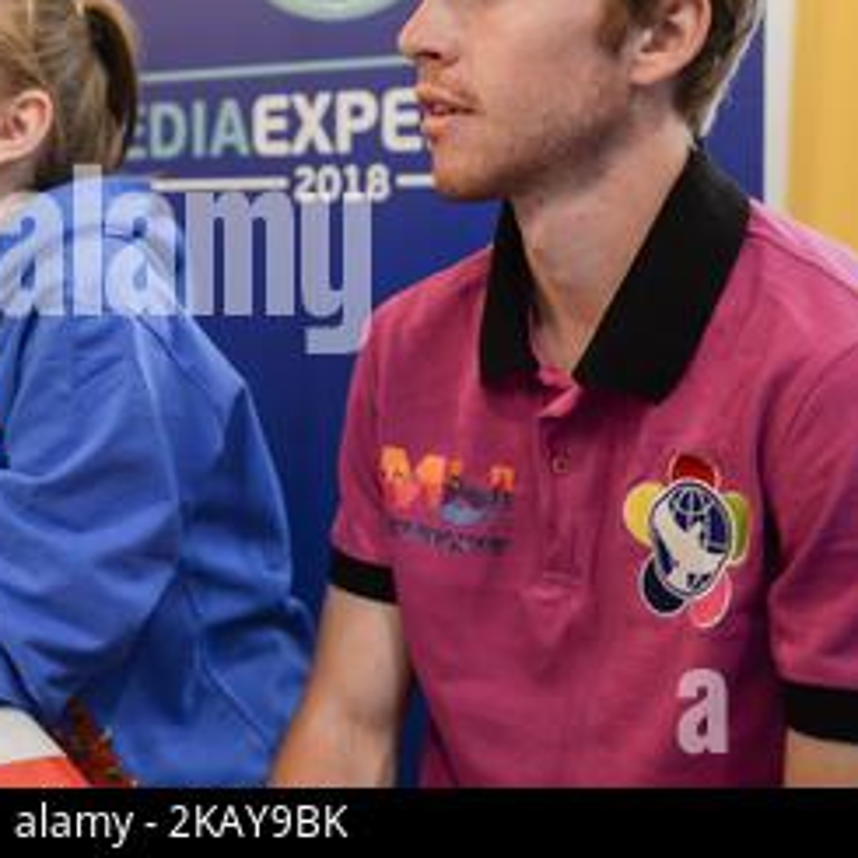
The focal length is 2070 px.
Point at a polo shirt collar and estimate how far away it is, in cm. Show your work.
Location: (639, 302)
Endpoints: (481, 372), (747, 218)
Span in the image = √((747 - 481)² + (372 - 218)²) = 307 px
True span ≈ 20.0 cm
Depth = focal length · true span / span in the image = 2070 · 20.0 / 307 = 134.9 cm
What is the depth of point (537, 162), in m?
1.407
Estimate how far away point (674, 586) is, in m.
1.317
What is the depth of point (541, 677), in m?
1.370
